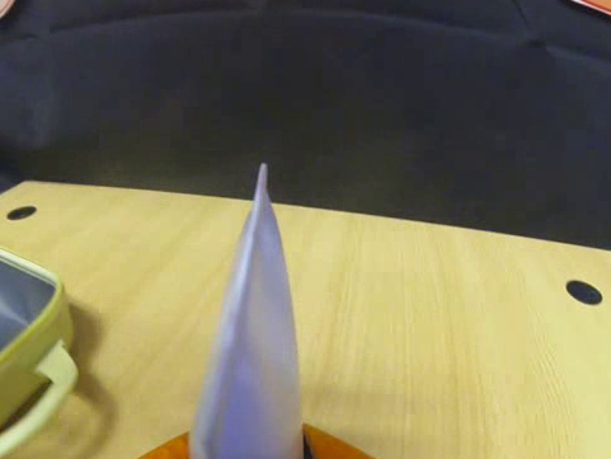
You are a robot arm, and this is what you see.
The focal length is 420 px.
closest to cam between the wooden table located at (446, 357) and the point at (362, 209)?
wooden table located at (446, 357)
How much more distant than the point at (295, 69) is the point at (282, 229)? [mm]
77
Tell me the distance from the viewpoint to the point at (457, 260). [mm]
477
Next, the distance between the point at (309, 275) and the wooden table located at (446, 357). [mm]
178
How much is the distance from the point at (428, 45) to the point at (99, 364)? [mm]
490
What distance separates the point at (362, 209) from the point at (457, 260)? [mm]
158
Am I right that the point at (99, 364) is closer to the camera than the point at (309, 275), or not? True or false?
true
